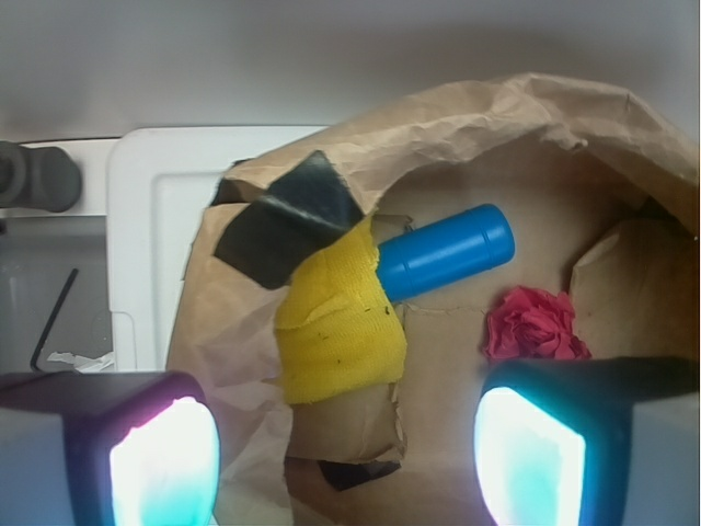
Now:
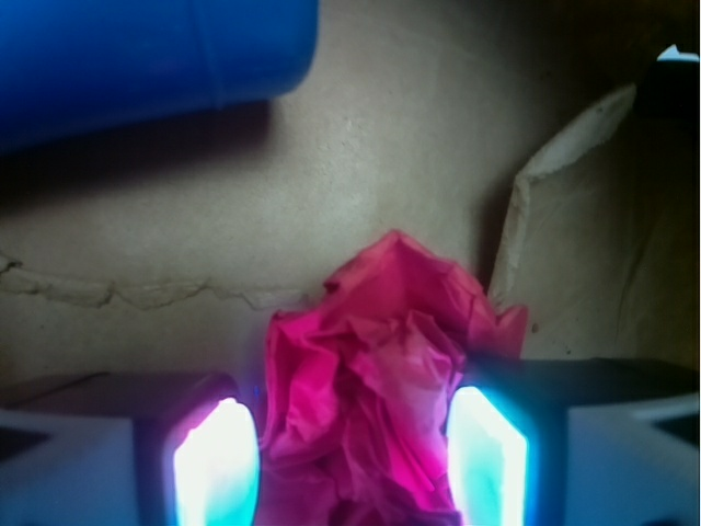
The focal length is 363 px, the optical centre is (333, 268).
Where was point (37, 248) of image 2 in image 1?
[416, 311]
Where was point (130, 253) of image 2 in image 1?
[443, 309]
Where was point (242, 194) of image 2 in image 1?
[475, 285]
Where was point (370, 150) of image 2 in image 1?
[517, 261]
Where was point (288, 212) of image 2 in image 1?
[490, 288]
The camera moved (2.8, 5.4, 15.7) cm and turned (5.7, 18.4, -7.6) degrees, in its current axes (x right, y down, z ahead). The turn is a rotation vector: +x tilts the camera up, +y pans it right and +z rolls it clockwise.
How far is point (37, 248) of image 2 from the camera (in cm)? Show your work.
Match in image 1: (416, 311)
Lens distortion: too large to triangulate
Depth by eye ≈ 6.1 cm
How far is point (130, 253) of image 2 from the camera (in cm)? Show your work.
Match in image 1: (443, 309)
Lens distortion: small
With the camera's turn undone = (443, 309) rotated by (-5.7, -18.4, 7.6) degrees = (316, 350)
Shift in x = 316 - 130 = 186 px
Pixels from centre = 316 - 333 = -17 px
Depth = (focal length · move right - pixels from centre · move ahead) / shift = (363 · 2.8 - (-17) · 15.7) / 186 = (1016.4 - (-266.9)) / 186 = 1283.3 / 186 = 6.9 cm
